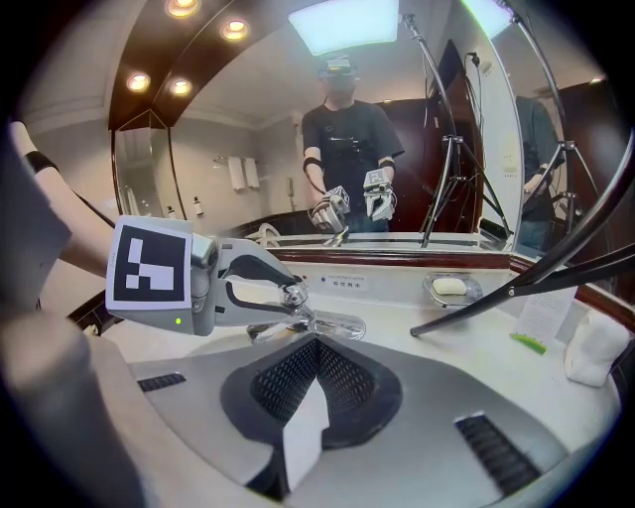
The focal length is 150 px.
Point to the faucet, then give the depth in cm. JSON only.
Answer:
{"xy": [333, 321], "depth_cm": 29.6}

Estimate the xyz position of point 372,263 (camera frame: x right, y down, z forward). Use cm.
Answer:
(10.9, 1.6, 29.3)

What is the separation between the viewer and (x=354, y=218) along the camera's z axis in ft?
2.747

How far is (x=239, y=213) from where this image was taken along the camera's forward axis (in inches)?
62.24

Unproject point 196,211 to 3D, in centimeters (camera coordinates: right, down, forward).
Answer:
(-111.1, -40.1, 112.0)

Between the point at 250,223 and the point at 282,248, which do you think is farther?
the point at 250,223

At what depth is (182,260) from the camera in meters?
0.095

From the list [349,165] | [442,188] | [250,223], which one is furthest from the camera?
[250,223]

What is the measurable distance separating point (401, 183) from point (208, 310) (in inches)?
55.27

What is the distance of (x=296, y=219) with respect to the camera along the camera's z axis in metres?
2.007

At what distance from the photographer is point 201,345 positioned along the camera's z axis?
267 mm

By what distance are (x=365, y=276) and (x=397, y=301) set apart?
95mm

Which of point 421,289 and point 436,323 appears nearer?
point 436,323

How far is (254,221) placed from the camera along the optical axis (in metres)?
1.788

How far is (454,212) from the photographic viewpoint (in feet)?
2.313

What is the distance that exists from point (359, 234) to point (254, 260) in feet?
2.394

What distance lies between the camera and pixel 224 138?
1.258 metres

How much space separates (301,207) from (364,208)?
1.259 metres
